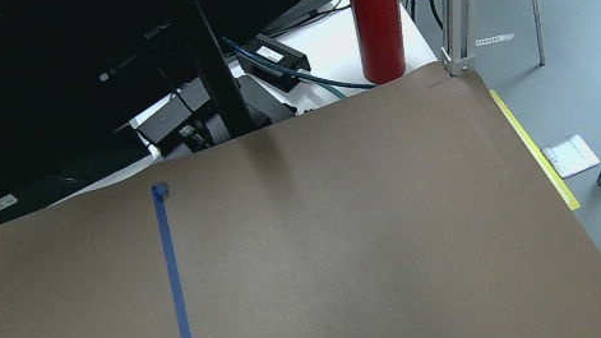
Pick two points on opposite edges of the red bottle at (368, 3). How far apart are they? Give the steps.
Actual span ≈ 5.6 cm
Edge pixels: (352, 5), (396, 0)
Span in the image = √((396 - 352)² + (5 - 0)²) = 44 px
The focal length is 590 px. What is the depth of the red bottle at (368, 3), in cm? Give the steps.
Distance from the camera = focal length × actual span / span in the image = 590 × 5.6 / 44 = 75.1 cm
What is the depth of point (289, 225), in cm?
62.4
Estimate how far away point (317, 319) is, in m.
0.562
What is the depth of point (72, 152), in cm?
68.1
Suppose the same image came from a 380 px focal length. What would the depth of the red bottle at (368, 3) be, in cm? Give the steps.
Distance from the camera = focal length × actual span / span in the image = 380 × 5.6 / 44 = 48.4 cm
